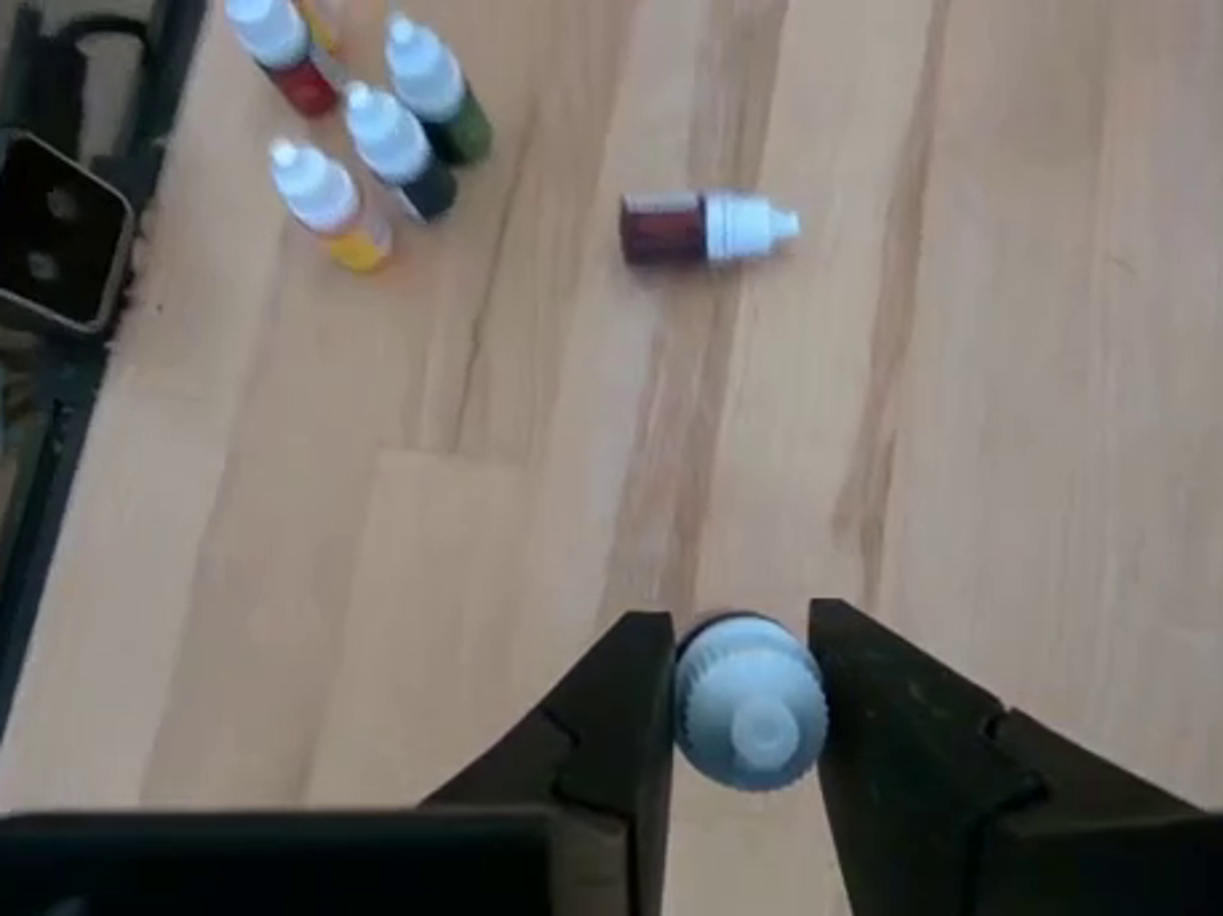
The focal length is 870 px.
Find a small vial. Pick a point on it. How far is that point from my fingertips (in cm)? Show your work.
Where the fingertips would meet: at (738, 630), depth ≈ 10.9 cm
Small vial: at (684, 228), depth ≈ 23.0 cm
Ahead = object depth − fingertip depth = 23.0 − 10.9 = 12.1 cm
Right of the fingertips ≈ -0.3 cm
Down from the fingertips ≈ -8.6 cm
Straight-line distance = √(ahead² + right² + down²) = √(12.1² + (-0.3)² + (-8.6)²) = 14.8 cm
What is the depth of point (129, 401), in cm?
25.5
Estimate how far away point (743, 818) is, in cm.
21.9
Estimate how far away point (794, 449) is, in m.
0.234
